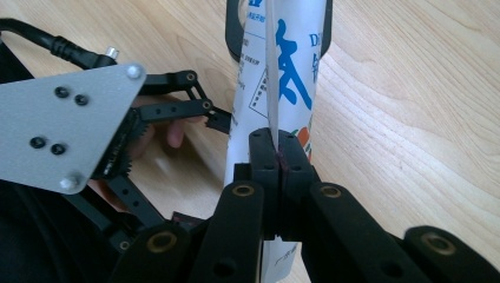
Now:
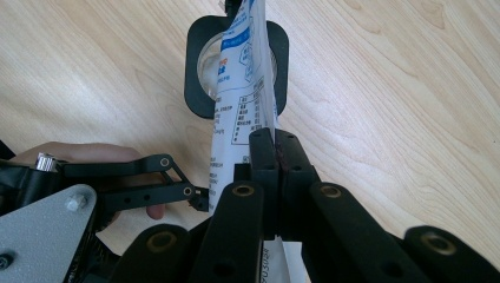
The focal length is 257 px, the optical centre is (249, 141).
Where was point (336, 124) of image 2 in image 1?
[384, 85]
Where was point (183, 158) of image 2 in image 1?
hidden
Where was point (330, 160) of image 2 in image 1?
[378, 124]
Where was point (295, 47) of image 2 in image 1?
[338, 7]
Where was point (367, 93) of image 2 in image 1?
[419, 51]
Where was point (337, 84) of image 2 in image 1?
[384, 42]
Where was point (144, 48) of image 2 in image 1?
[186, 15]
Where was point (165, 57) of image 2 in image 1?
[205, 22]
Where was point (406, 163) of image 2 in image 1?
[469, 128]
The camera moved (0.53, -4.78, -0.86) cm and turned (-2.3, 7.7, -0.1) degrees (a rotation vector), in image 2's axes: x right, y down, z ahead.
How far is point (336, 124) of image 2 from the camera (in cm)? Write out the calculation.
Match in image 1: (384, 85)
Lens distortion: small
Corrected for the turn = (384, 85) rotated by (2.3, -7.7, 0.1) degrees = (344, 78)
Parallax in y = 78 - 124 = -46 px
Pixels from centre = 78 - 141 = -63 px
Depth = (focal length * move down - pixels from centre * move ahead) / parallax = (257 * (-4.78) - (-63) * (-0.86)) / (-46) = (-1228.46 - 54.18) / (-46) = -1282.64 / (-46) = 27.9 cm
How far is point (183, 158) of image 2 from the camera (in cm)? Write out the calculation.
Match in image 1: hidden, so can't triangulate
Estimated depth: about 26.1 cm
